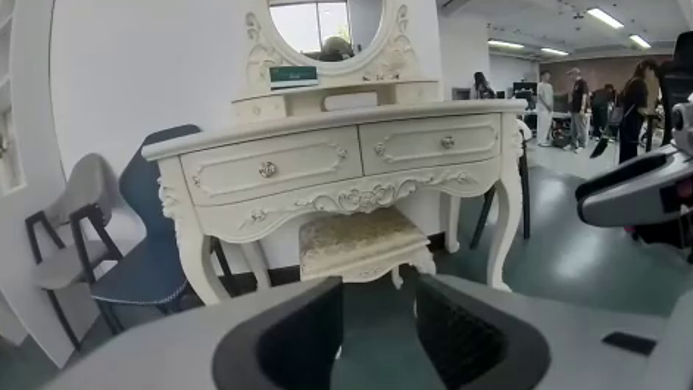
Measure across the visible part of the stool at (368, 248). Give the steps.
True size ≈ 33.3 cm
Edges: (301, 251), (427, 246)
Size in the image = √((427 − 301)² + (251 − 246)²) = 126 px
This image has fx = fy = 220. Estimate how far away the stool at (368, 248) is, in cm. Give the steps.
Depth = focal length × true size / size in the image = 220 × 33.3 / 126 = 58.1 cm
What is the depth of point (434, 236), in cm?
104.5
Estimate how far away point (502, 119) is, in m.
0.52
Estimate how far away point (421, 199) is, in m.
0.98
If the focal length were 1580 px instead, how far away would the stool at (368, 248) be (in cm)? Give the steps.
Depth = focal length × true size / size in the image = 1580 × 33.3 / 126 = 417.6 cm
